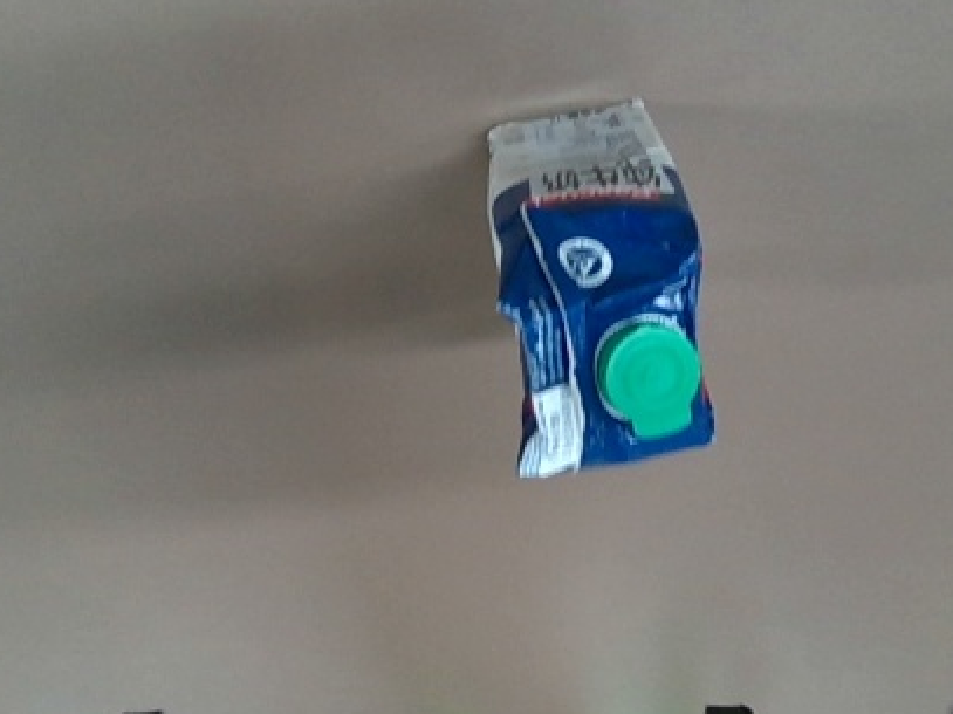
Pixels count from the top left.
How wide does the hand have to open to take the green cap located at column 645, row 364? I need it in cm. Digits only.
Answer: 3.2
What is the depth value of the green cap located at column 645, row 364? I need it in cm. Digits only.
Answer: 28.2
